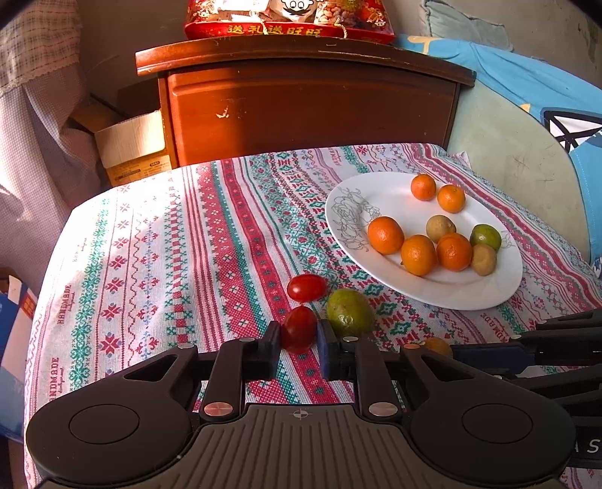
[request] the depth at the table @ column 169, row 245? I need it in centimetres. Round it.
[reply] around 23 cm
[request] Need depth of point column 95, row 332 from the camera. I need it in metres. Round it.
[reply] around 0.15 m
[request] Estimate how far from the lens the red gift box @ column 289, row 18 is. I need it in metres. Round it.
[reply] around 0.37 m
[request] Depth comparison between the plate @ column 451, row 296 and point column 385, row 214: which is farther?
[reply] point column 385, row 214
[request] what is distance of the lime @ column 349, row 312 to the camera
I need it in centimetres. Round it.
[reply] around 16 cm
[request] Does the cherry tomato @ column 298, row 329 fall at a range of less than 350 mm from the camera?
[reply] yes
